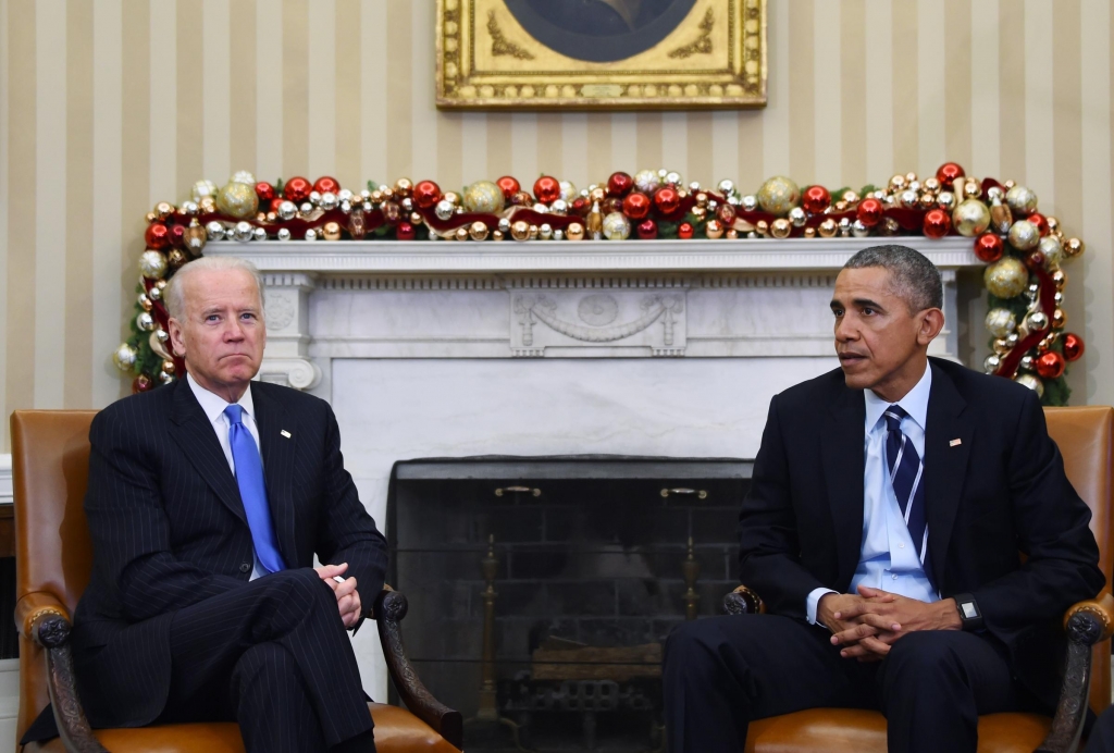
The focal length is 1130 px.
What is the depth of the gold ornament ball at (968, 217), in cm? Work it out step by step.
Edge pixels: (952, 217), (990, 217)
Real size ≈ 11.7 cm
Size in the image = 990 − 952 = 38 px
Depth = focal length × real size ÷ size in the image = 1130 × 11.7 ÷ 38 = 347.9 cm
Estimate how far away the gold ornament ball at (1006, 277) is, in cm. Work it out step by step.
Edge pixels: (983, 277), (1029, 277)
Real size ≈ 13.7 cm
Size in the image = 1029 − 983 = 46 px
Depth = focal length × real size ÷ size in the image = 1130 × 13.7 ÷ 46 = 336.5 cm
